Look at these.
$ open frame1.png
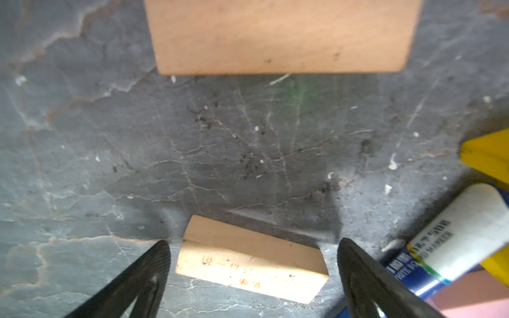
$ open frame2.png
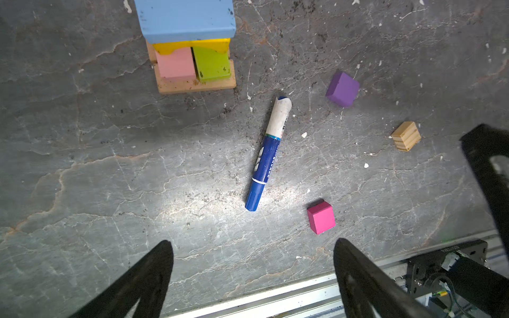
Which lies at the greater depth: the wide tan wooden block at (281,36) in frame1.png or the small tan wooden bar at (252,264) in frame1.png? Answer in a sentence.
The farther one is the small tan wooden bar.
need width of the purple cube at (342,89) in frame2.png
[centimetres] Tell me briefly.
3.6 centimeters or so.
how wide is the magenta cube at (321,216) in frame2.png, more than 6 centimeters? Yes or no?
no
